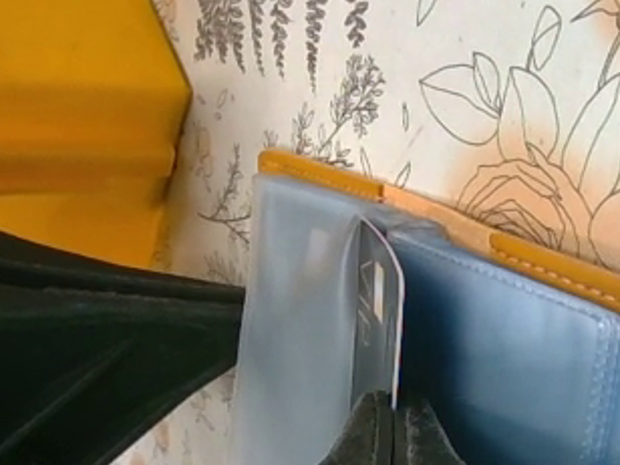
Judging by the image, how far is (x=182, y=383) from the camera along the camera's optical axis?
0.225 m

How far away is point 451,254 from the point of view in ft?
0.461

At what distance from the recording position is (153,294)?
22.3cm

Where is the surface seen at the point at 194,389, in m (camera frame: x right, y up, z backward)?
(-0.033, -0.045, -0.228)

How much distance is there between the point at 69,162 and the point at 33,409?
0.289ft

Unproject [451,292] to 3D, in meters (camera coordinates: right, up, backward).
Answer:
(0.026, -0.011, -0.140)

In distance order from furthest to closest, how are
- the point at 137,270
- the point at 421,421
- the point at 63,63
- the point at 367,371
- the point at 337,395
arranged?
1. the point at 63,63
2. the point at 137,270
3. the point at 337,395
4. the point at 367,371
5. the point at 421,421

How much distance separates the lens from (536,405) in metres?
0.122

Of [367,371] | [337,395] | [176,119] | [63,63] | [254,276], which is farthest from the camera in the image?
[176,119]

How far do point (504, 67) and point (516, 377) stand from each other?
55 millimetres

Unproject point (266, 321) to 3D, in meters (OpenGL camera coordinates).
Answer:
(-0.011, -0.023, -0.209)

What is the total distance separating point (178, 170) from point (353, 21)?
0.419 feet

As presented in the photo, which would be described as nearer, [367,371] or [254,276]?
[367,371]

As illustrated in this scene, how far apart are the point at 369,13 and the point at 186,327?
0.094m

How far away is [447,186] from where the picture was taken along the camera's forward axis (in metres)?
0.157

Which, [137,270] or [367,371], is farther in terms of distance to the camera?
[137,270]

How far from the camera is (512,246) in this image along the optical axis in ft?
0.447

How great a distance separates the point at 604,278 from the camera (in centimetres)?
11.7

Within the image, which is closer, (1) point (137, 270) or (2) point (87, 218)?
(1) point (137, 270)

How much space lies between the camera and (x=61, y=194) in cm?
28.5

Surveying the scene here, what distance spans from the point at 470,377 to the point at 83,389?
4.72 inches

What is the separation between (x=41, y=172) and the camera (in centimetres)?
26.6

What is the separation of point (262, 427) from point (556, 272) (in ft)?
0.381
